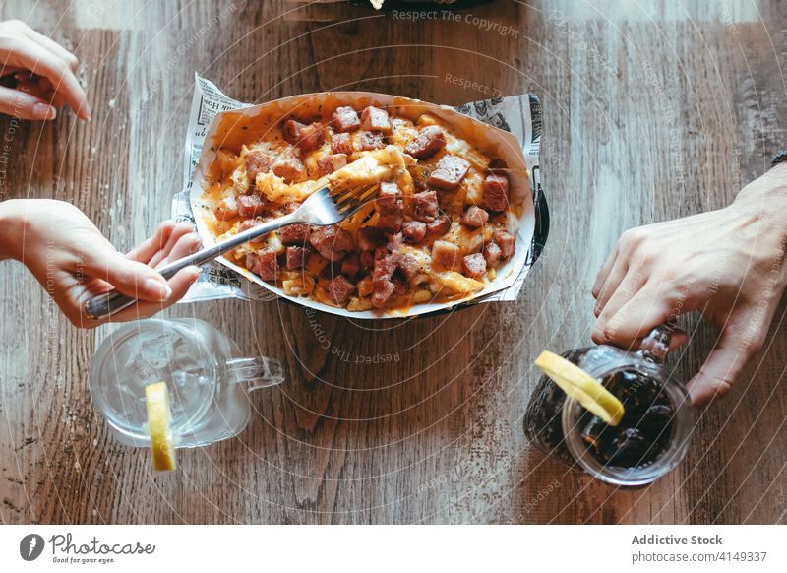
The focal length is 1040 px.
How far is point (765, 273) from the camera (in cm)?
65.2
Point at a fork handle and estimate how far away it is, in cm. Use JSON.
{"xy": [173, 268], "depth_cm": 62.0}
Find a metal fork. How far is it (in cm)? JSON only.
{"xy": [306, 213], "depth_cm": 62.8}
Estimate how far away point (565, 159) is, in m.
0.69
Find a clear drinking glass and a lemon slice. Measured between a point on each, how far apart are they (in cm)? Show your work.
Clear drinking glass: pixel (186, 377), depth ≈ 63.9 cm
Lemon slice: pixel (159, 426), depth ≈ 58.0 cm
Difference in the image plane ≈ 2.3 cm
Depth difference = 63.9 - 58.0 = 5.9 cm
Total distance = √(difference in the image plane² + depth difference²) = √(2.3² + 5.9²) = 6.3 cm
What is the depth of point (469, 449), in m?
0.67
